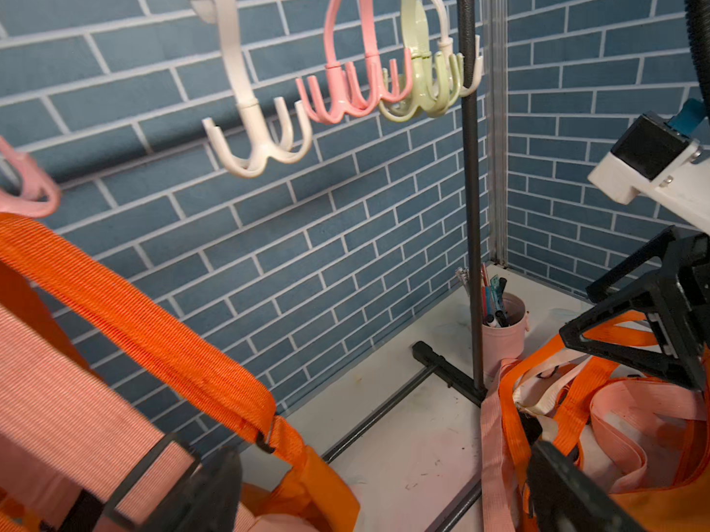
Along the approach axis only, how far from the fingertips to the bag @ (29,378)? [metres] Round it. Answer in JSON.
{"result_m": 0.07}

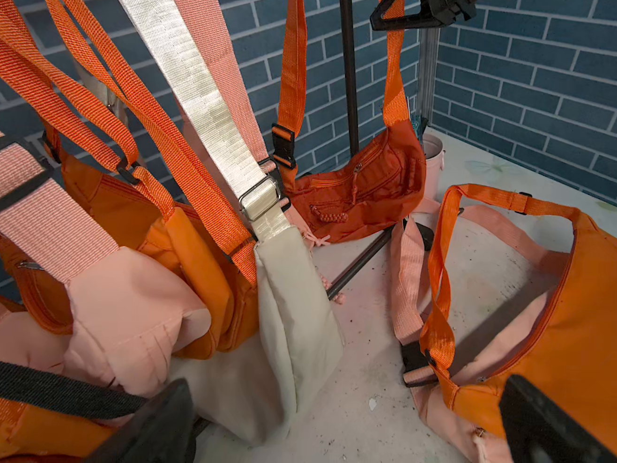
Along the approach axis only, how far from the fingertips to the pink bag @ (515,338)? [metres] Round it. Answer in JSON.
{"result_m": 0.18}

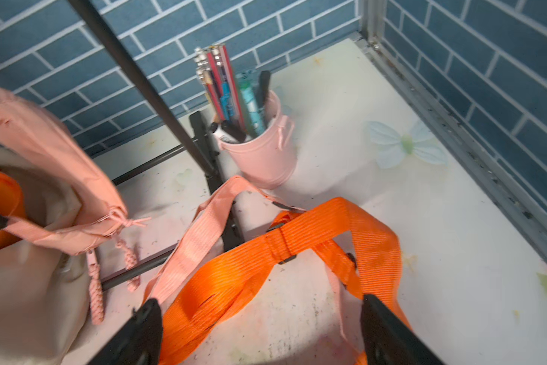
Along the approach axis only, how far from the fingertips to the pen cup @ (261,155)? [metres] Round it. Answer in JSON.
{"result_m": 0.24}

